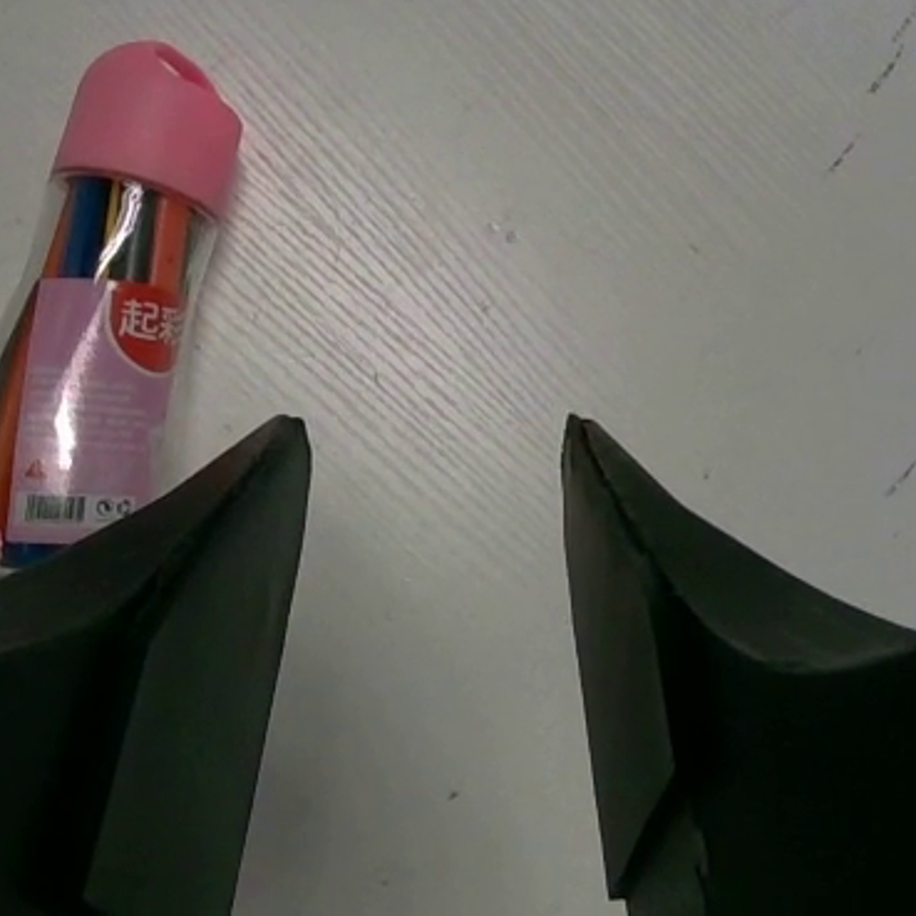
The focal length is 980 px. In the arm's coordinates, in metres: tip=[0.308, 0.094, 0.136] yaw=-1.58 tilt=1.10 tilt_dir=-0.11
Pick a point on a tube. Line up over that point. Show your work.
Tube: pixel (90, 346)
Where the gripper would land: (359, 482)
Error right in the picture ≈ -0.065 m
Error up in the picture ≈ 0.027 m
Picture right, in the arm's axes = (cos(yaw), sin(yaw)) = (cos(-1.58), sin(-1.58)) = (-0.009, -1.000)
Picture up, in the arm's axes = (-sin(yaw), cos(yaw)) = (1.000, -0.009)
Move = error right × picture right + error up × picture up = -0.065 × (-0.009, -1.000) + 0.027 × (1.000, -0.009) = (0.028, 0.065) m
Goal = tip + move = (0.308, 0.094) + (0.028, 0.065) = (0.336, 0.159) m
Length of the move = √(0.028² + 0.065²) = 0.071 m
Lined up to begin with (within 0.02 m)? 0.071 ≥ 0.02, so no
